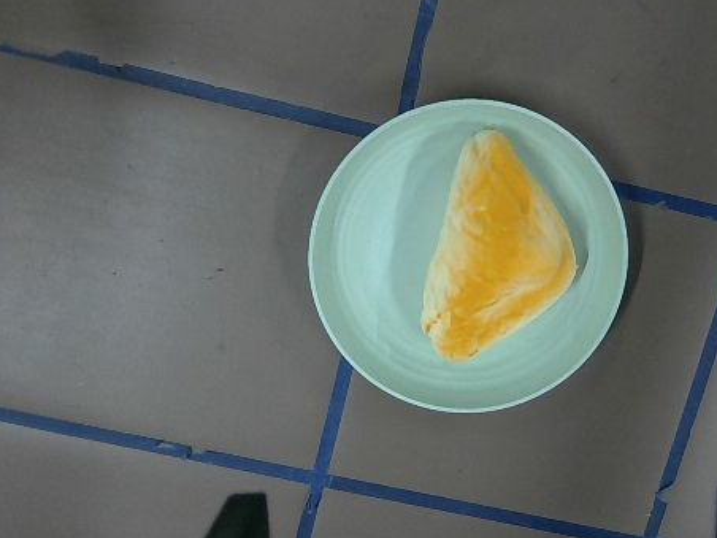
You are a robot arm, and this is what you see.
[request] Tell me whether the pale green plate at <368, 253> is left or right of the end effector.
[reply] Left
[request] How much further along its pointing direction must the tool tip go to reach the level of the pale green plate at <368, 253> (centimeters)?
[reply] 31.3 cm
